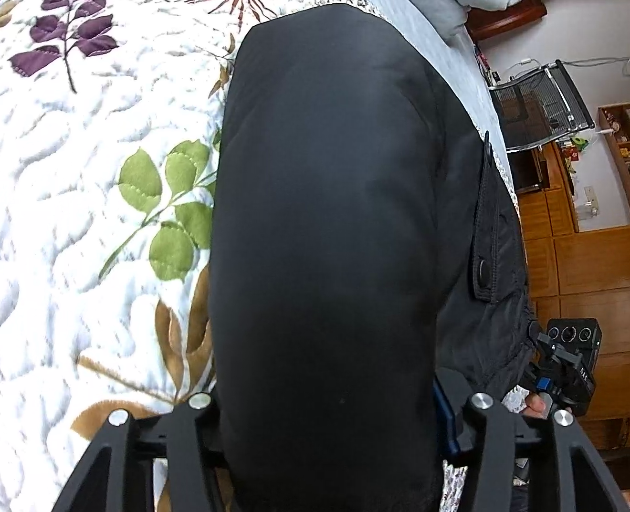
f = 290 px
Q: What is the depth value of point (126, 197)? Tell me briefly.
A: Point (126, 197) is at a depth of 0.099 metres.
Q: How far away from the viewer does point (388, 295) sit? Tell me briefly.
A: Point (388, 295) is at a depth of 0.073 metres.
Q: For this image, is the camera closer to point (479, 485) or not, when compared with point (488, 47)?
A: yep
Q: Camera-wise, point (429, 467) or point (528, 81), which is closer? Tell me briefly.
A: Between point (429, 467) and point (528, 81), the one closer to the camera is point (429, 467).
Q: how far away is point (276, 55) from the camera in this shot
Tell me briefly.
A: Relative to the camera, point (276, 55) sits at a depth of 0.097 metres.
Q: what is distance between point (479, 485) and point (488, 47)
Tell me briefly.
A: Straight-line distance, point (479, 485) to point (488, 47): 2.310 metres.
